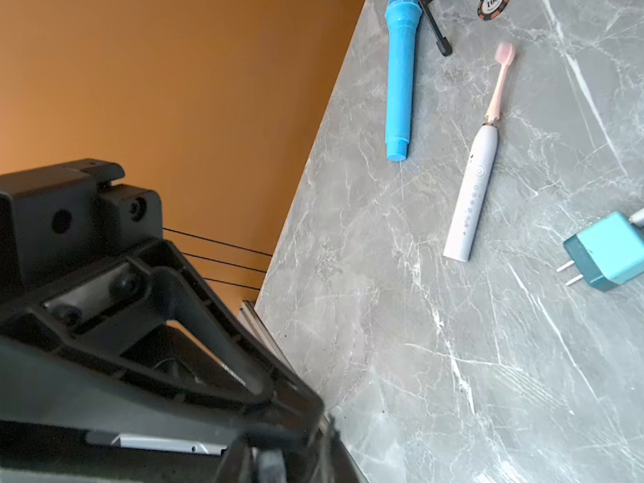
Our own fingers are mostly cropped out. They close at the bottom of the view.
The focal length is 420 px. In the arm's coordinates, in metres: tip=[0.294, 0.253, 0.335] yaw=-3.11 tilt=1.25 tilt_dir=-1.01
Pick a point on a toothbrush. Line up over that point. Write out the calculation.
Toothbrush: pixel (459, 239)
Going straight down, the gripper lands at: (290, 462)
Offset right in the image ≈ -0.137 m, ignoring height (the point only appears right of the landing spot because of the viewpoint)
Offset up in the image ≈ 0.193 m
Image right, in the arm's axes = (cos(yaw), sin(yaw)) = (cos(-3.11), sin(-3.11)) = (-1.000, -0.032)
Image up, in the arm's axes = (-sin(yaw), cos(yaw)) = (0.032, -1.000)
Move = offset right * image right + offset up * image up = -0.137 * (-1.000, -0.032) + 0.193 * (0.032, -1.000) = (0.143, -0.189) m
New position = tip + move = (0.294, 0.253) + (0.143, -0.189) = (0.437, 0.064) m
Distance to move = sqrt(0.143^2 + (-0.189)^2) = 0.237 m
Lined up to begin with (within 0.02 m)? 0.237 >= 0.02, so no
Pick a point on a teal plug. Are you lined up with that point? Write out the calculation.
Teal plug: pixel (613, 254)
Going straight down, the gripper lands at: (290, 462)
Offset right in the image ≈ -0.014 m, ignoring height (the point only appears right of the landing spot because of the viewpoint)
Offset up in the image ≈ 0.129 m
Image right, in the arm's axes = (cos(yaw), sin(yaw)) = (cos(-3.11), sin(-3.11)) = (-1.000, -0.032)
Image up, in the arm's axes = (-sin(yaw), cos(yaw)) = (0.032, -1.000)
Move = offset right * image right + offset up * image up = -0.014 * (-1.000, -0.032) + 0.129 * (0.032, -1.000) = (0.018, -0.129) m
New position = tip + move = (0.294, 0.253) + (0.018, -0.129) = (0.312, 0.124) m
Distance to move = sqrt(0.018^2 + (-0.129)^2) = 0.130 m
Lined up (within 0.02 m)? 0.130 >= 0.02, so no
